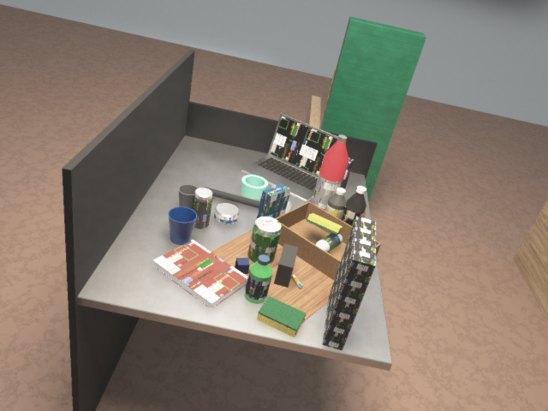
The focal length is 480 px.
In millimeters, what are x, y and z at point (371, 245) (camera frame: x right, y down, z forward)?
(235, 96, 1149)

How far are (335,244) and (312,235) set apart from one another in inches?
4.12

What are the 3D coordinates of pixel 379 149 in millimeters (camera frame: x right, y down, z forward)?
(597, -317, 2687)

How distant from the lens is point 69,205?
1058 millimetres

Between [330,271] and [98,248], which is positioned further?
[330,271]

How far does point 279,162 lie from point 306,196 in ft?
0.903

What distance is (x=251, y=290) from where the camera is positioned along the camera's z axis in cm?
129.5

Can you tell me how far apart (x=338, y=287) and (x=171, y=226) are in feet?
1.773

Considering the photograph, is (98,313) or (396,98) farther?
(396,98)

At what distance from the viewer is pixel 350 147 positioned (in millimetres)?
2084

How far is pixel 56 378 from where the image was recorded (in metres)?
1.699

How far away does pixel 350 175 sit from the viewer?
210.8 centimetres

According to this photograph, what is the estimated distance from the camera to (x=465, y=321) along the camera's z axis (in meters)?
2.397

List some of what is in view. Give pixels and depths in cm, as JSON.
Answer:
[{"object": "sponge", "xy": [281, 316], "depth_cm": 124.9}, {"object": "can", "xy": [226, 213], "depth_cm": 160.1}, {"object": "cube", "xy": [242, 265], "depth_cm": 139.0}, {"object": "box", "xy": [350, 282], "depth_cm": 111.8}]

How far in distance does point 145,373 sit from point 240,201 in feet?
2.431

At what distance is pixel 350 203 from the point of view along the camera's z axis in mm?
1605

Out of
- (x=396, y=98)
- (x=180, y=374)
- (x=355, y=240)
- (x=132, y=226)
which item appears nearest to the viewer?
(x=355, y=240)

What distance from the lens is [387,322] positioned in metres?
2.281
